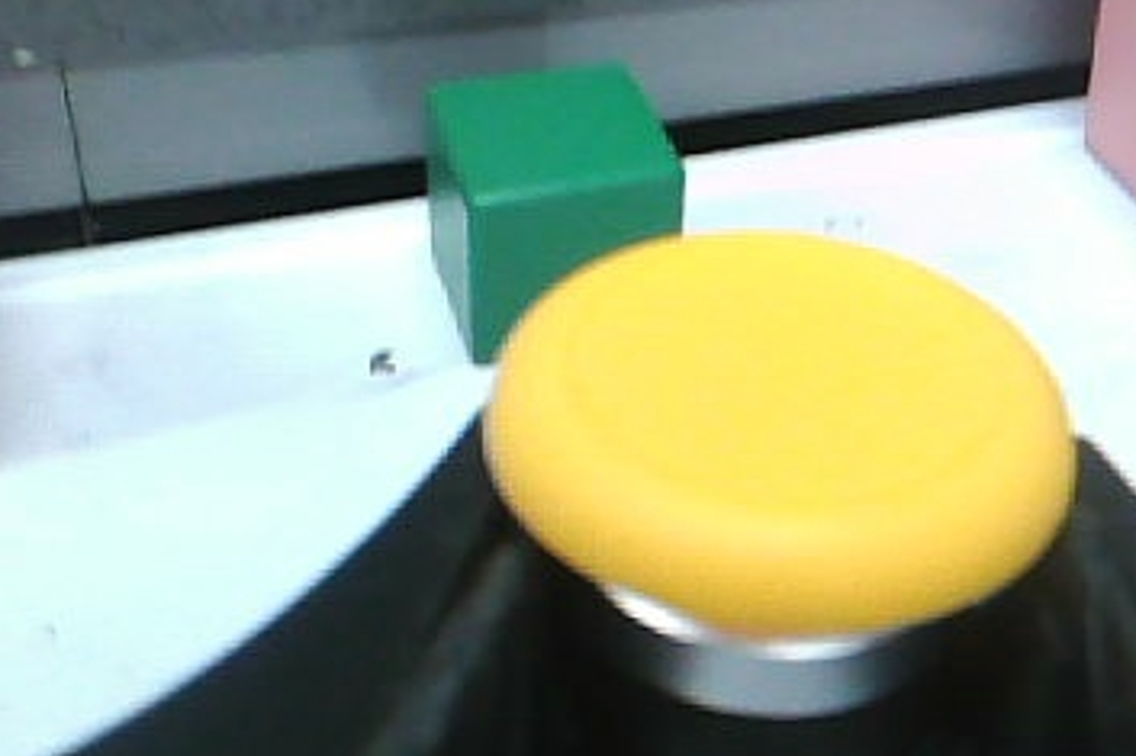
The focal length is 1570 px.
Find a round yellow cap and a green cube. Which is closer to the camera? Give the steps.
Round yellow cap: pixel (773, 432), depth ~ 10.0 cm
Green cube: pixel (551, 165), depth ~ 34.2 cm
Depths: 10.0 < 34.2
Closer: round yellow cap
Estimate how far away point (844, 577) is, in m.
0.09
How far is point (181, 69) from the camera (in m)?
0.36
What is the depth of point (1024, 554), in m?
0.10
